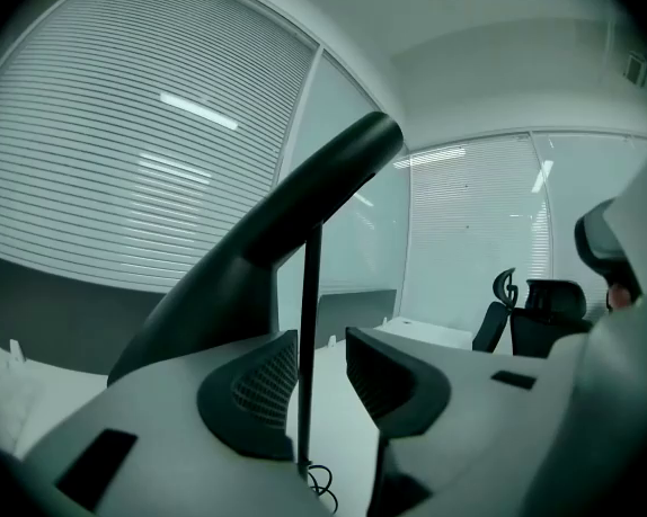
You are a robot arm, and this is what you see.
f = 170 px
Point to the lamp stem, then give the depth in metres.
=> 309,297, 0.122 meters
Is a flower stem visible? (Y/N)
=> N
